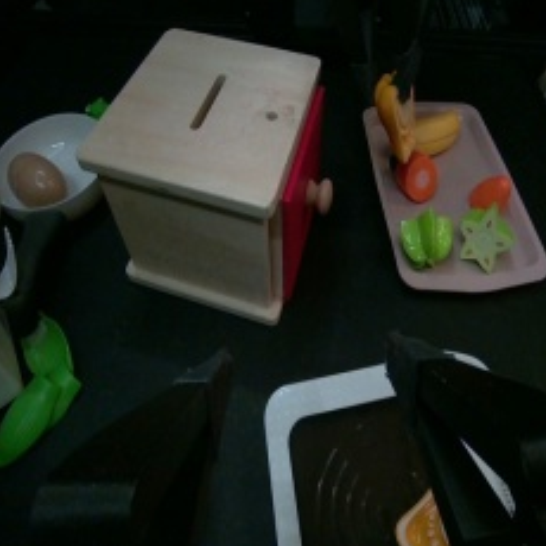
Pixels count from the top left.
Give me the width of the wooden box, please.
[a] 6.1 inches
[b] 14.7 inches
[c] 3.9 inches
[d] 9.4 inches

[a] 6.1 inches

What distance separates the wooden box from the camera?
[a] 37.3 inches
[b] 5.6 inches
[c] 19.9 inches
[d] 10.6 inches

[d] 10.6 inches

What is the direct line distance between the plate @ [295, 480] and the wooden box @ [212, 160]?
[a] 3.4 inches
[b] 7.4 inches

[b] 7.4 inches

